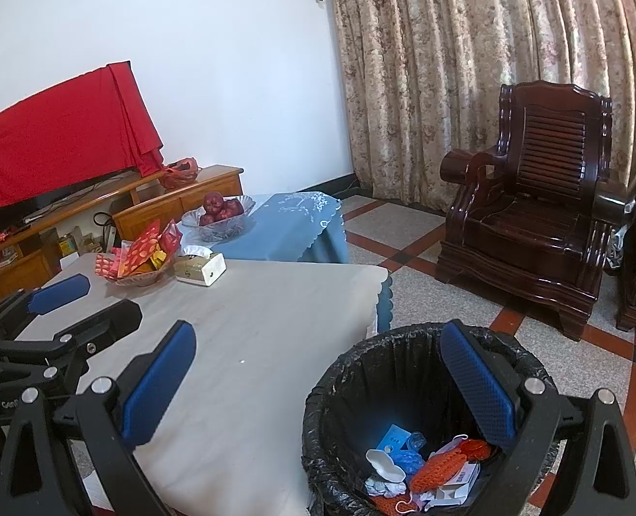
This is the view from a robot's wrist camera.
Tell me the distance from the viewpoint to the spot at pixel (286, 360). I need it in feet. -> 1.6 ft.
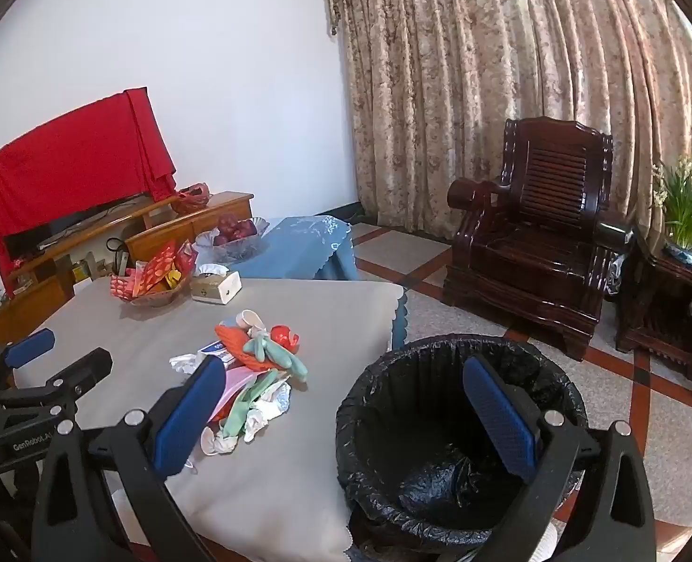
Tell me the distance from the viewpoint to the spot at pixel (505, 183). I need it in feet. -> 4.7 ft.
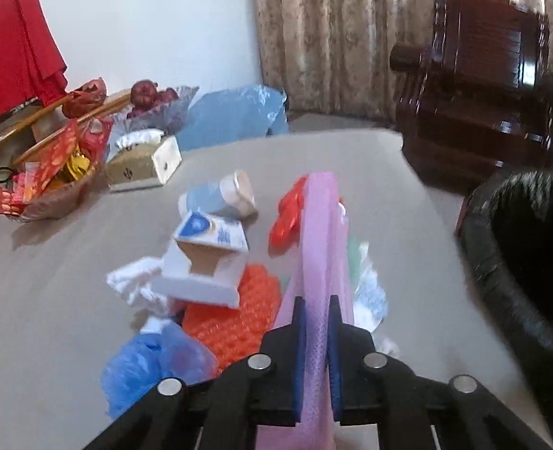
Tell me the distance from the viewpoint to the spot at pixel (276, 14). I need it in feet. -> 6.3 ft.
